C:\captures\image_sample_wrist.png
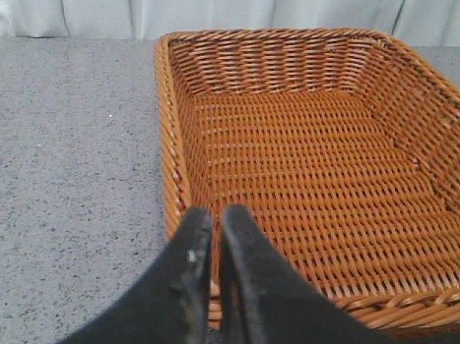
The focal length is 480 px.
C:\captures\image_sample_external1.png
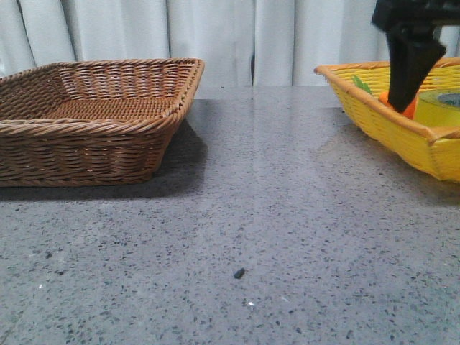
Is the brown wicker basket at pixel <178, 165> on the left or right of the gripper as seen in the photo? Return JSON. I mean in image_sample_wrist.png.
{"estimate": "left"}

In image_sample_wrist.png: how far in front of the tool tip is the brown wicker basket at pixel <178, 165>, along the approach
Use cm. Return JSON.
{"estimate_cm": 16.3}

